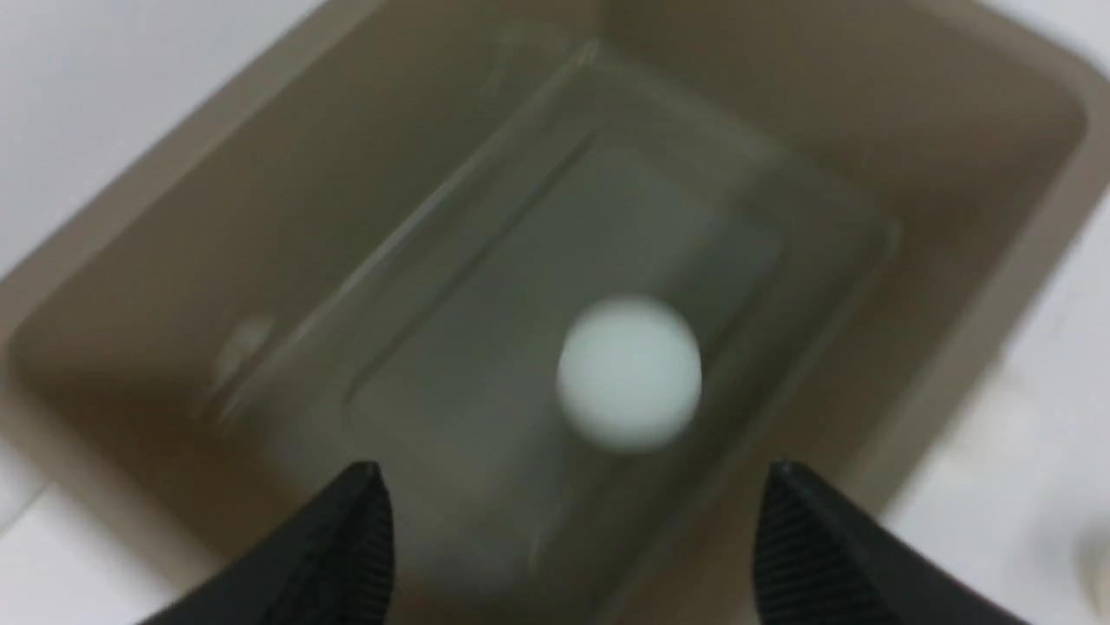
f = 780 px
What would you say the width of the ball is? -> 5.8 cm
